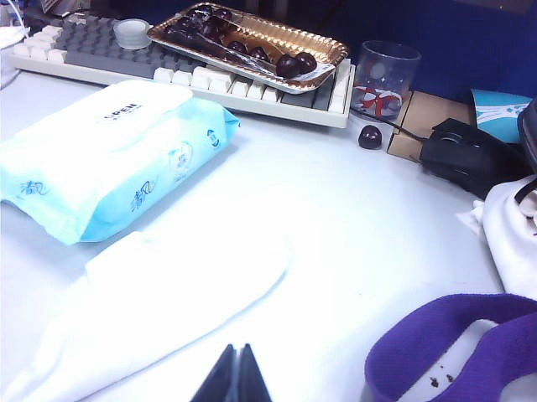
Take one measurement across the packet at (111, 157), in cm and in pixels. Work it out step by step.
True size ≈ 19.1 cm
Endpoints: (20, 209), (211, 102)
Size in pixels = √((211 - 20)² + (209 - 102)²) = 219 px
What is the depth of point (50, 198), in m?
0.268
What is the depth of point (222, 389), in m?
0.079
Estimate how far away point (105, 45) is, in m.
0.509
